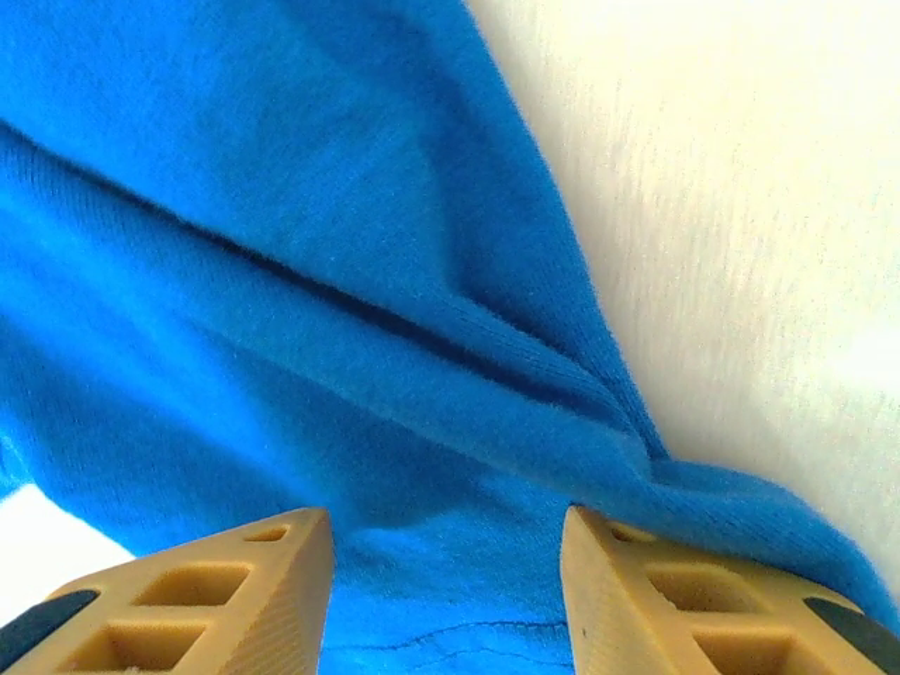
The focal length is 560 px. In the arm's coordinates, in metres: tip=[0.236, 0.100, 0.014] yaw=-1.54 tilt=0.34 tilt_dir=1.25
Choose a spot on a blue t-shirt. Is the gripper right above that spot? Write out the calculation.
Blue t-shirt: at (296, 284)
Where the gripper would land: (459, 516)
Gap right in the picture ≈ -0.026 m
Gap up in the picture ≈ 0.041 m
Picture right, in the arm's axes = (cos(yaw), sin(yaw)) = (cos(-1.54), sin(-1.54)) = (0.031, -1.000)
Picture up, in the arm's axes = (-sin(yaw), cos(yaw)) = (1.000, 0.031)
Move = gap right × picture right + gap up × picture up = -0.026 × (0.031, -1.000) + 0.041 × (1.000, 0.031) = (0.040, 0.027) m
Target = tip + move = (0.236, 0.100) + (0.040, 0.027) = (0.276, 0.127) m
Length of the move = √(0.040² + 0.027²) = 0.048 m
Lined up (within 0.02 m)? 0.048 ≥ 0.02, so no
